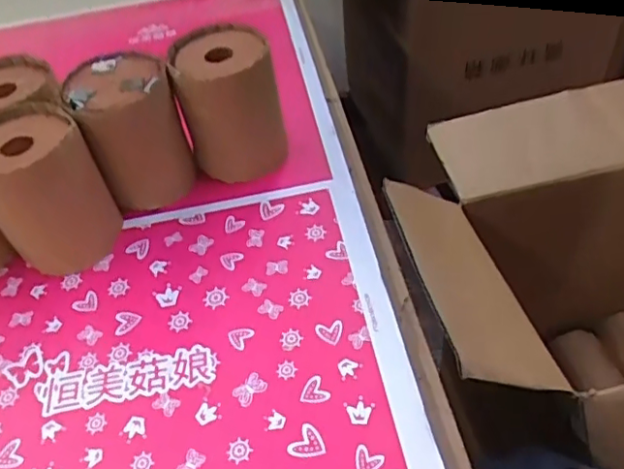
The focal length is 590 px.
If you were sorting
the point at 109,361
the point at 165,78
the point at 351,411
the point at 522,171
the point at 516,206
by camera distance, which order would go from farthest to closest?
1. the point at 522,171
2. the point at 516,206
3. the point at 165,78
4. the point at 109,361
5. the point at 351,411

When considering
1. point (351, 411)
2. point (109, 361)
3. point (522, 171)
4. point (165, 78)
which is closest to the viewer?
point (351, 411)

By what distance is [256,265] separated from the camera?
0.455 metres

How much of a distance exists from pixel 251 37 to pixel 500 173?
461mm

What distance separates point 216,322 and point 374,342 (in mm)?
114

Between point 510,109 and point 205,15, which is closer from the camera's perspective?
point 510,109

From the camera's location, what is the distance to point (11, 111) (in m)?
0.442

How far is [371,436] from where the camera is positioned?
1.166 ft

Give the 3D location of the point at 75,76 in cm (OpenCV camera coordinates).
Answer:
(-19.2, -12.8, 47.4)

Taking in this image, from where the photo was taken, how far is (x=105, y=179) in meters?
0.472

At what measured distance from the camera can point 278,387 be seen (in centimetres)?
38.6

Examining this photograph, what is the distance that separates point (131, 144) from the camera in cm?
45.7

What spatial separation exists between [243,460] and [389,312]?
140mm

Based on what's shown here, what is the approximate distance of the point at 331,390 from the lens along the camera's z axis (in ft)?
1.249

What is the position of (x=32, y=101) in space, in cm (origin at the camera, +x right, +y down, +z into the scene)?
(-21.3, -10.2, 44.7)

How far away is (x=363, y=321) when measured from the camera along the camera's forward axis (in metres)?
0.412

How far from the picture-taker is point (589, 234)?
0.709 metres

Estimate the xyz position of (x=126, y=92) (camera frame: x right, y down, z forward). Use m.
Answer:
(-0.144, -0.110, 0.454)

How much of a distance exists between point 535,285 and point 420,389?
429 millimetres

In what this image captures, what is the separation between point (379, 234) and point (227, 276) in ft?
0.413

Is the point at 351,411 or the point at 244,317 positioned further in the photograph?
the point at 244,317

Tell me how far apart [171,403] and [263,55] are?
265 mm
